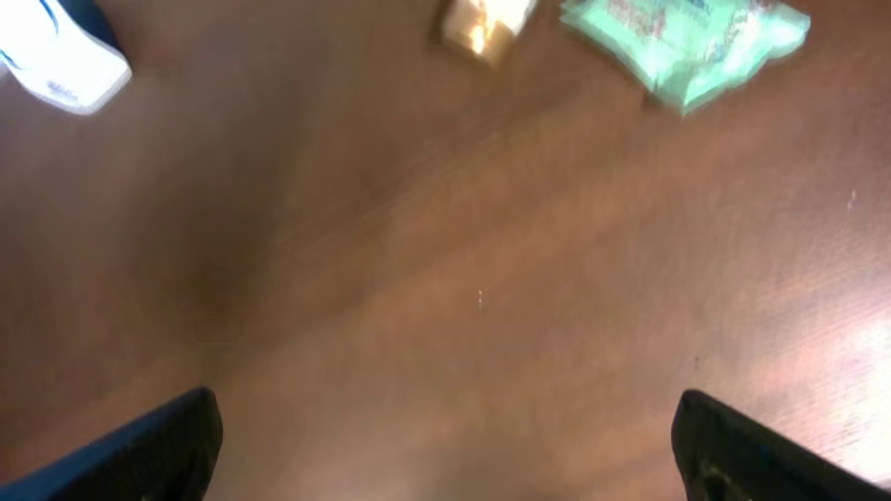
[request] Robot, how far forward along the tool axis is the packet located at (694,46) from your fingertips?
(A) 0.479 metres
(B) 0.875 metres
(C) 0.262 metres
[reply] C
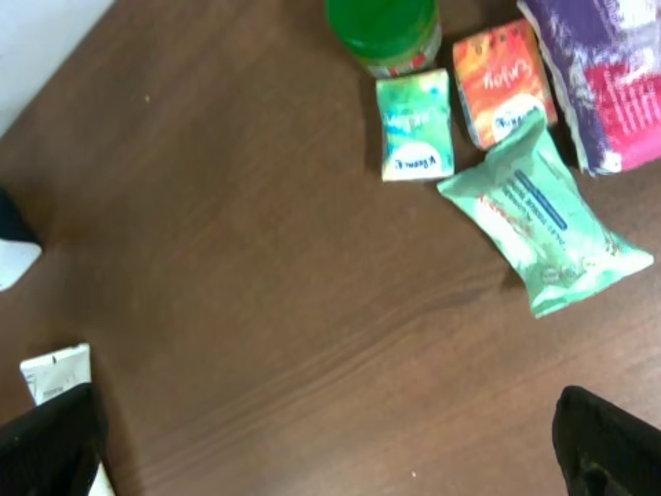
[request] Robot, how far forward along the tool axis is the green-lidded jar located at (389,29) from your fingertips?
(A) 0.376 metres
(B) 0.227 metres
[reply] B
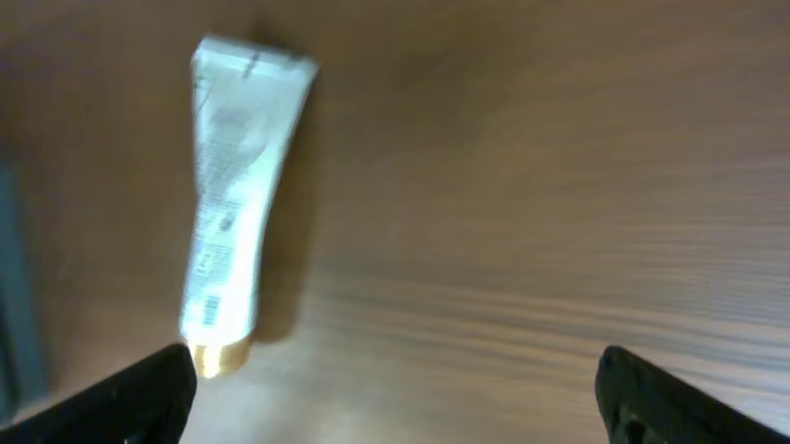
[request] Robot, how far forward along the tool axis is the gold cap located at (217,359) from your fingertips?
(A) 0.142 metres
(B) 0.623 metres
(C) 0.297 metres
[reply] A
